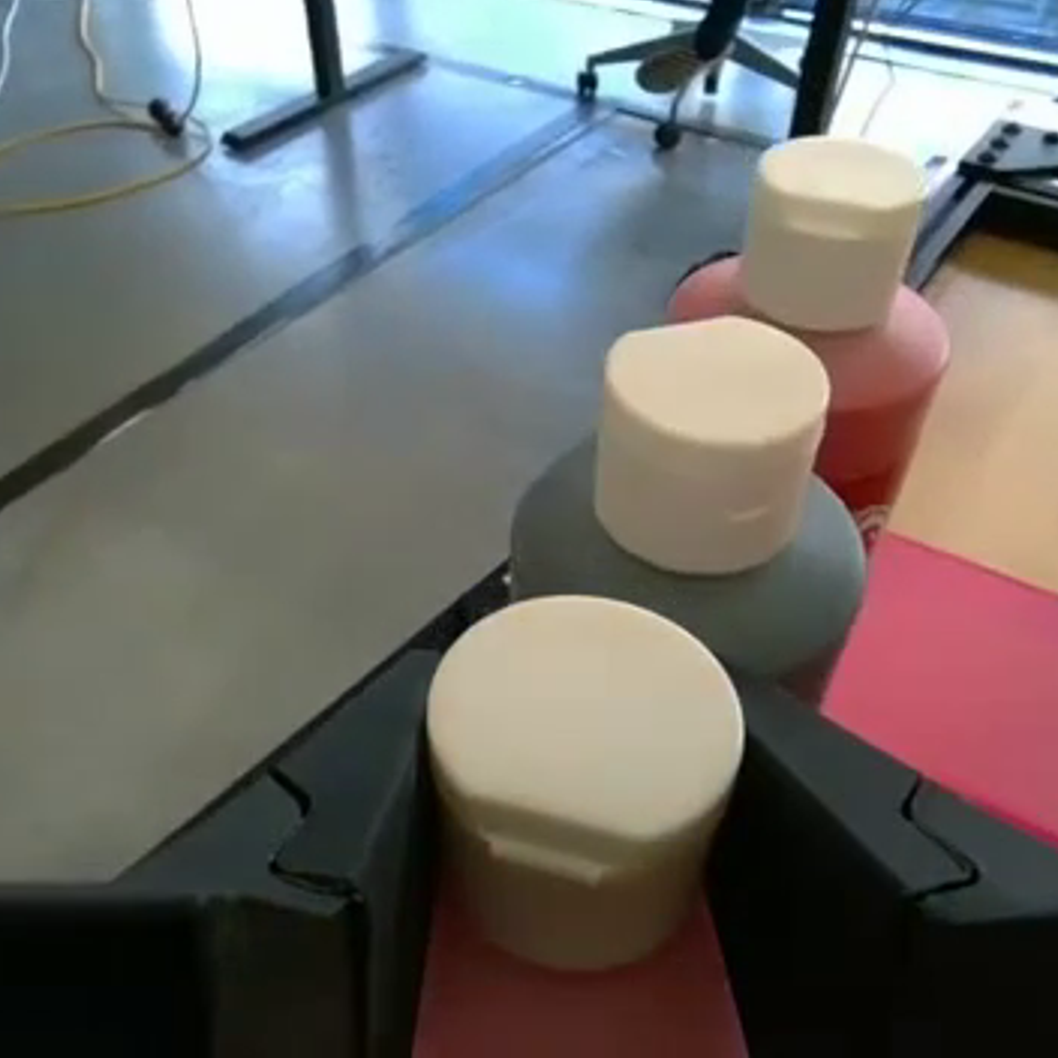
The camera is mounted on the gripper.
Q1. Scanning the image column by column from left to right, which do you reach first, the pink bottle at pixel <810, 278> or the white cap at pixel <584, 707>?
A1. the white cap

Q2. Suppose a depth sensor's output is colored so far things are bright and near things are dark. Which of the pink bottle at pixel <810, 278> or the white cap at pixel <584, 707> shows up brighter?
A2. the pink bottle

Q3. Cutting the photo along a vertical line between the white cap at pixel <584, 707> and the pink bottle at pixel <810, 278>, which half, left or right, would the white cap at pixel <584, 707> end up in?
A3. left

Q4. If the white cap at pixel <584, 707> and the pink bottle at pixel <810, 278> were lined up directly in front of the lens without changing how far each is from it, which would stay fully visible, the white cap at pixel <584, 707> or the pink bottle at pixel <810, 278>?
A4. the white cap

